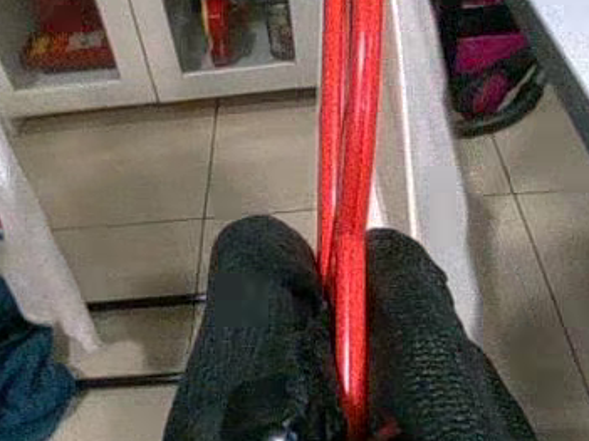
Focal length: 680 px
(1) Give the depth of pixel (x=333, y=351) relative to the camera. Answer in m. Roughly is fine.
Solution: ~0.07 meters.
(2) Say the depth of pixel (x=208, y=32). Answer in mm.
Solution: ~1301 millimeters.
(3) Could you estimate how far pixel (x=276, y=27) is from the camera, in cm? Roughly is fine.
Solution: ~130 centimeters.
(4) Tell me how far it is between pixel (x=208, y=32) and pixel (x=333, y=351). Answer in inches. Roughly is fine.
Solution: ~51 inches.
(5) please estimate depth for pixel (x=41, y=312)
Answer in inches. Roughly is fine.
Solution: ~30 inches.
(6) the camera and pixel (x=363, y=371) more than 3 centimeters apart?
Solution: Yes.
